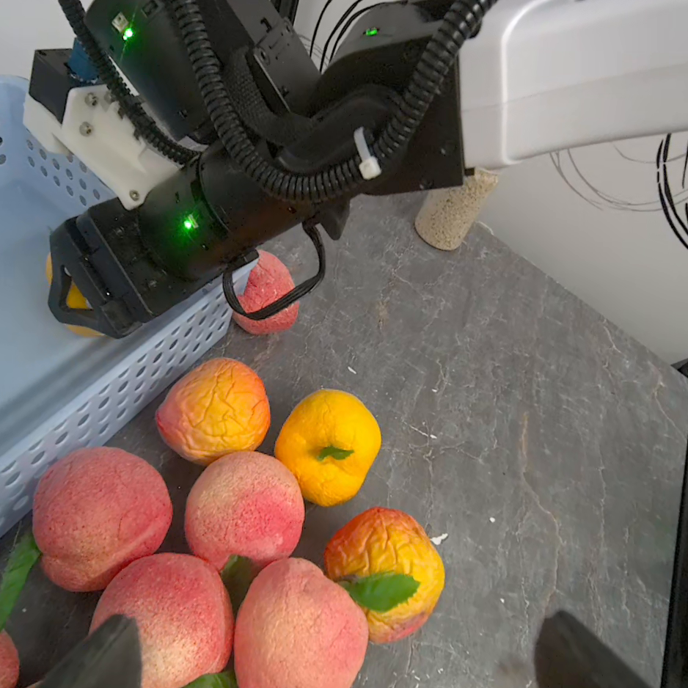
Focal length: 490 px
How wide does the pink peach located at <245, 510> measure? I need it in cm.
6.6
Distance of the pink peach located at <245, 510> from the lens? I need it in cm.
26.8
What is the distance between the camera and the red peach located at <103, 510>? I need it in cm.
24.8
